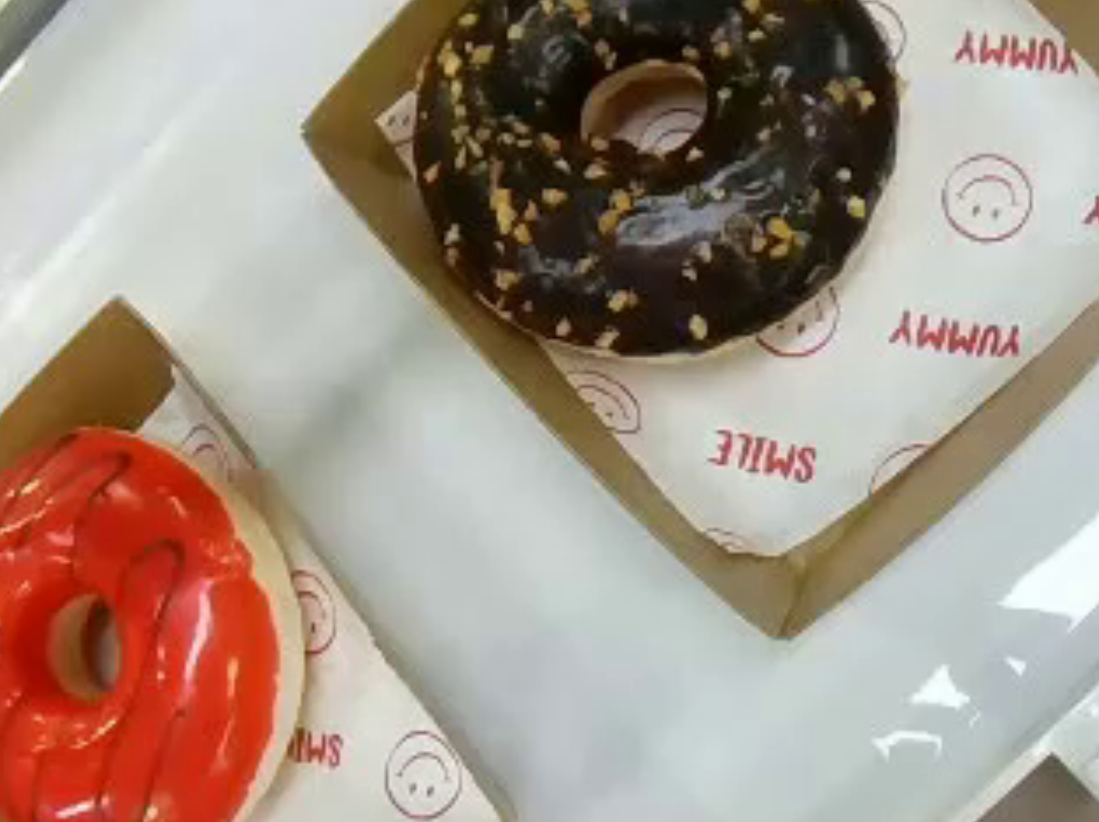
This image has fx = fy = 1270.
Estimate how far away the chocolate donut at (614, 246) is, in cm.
23.7
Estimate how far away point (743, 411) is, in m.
0.244
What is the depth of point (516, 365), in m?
0.238
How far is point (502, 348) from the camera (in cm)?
23.8
